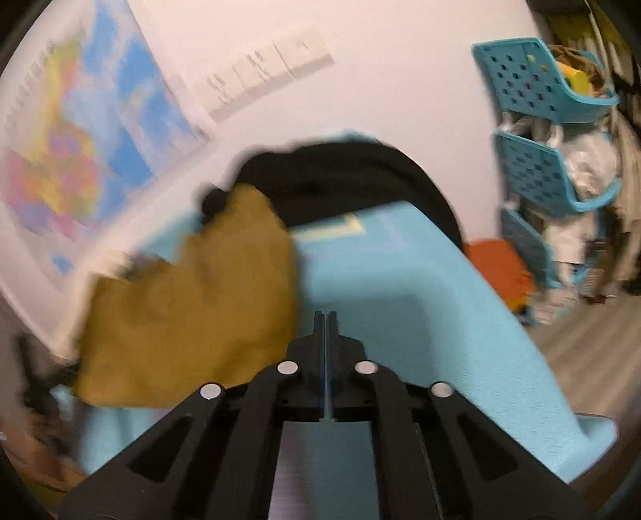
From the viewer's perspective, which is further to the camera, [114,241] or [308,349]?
[114,241]

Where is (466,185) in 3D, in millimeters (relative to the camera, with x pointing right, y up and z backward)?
(413, 239, -588)

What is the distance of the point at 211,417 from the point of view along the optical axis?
54 mm

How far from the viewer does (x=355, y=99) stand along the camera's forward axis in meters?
0.420

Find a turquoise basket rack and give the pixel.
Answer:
[534, 87]

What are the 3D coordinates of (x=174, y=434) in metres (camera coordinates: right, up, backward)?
(-0.042, -0.046, -0.048)

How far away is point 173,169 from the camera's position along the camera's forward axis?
42.6 cm

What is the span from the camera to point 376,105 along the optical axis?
16.89 inches

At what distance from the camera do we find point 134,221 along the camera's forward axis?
0.471m

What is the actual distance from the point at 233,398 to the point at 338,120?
522mm

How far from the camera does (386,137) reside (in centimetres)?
47.9

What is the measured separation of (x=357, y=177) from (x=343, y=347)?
0.238 m

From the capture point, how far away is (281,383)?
70 mm

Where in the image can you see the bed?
(401, 288)

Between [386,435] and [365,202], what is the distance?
0.256 m

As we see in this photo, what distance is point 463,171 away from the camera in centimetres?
55.7

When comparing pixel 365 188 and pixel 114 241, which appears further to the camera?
pixel 114 241

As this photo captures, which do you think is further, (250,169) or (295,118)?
(295,118)

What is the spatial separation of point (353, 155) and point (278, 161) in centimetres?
11.1
